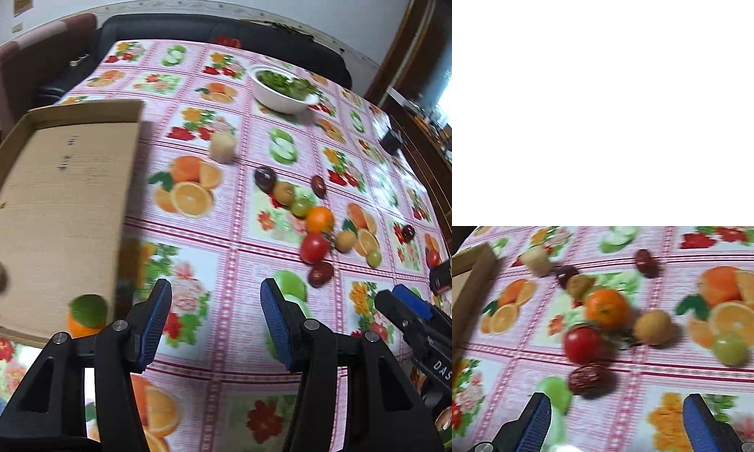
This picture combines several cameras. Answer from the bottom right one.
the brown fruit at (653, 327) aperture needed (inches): 1
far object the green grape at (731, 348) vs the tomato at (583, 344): tomato
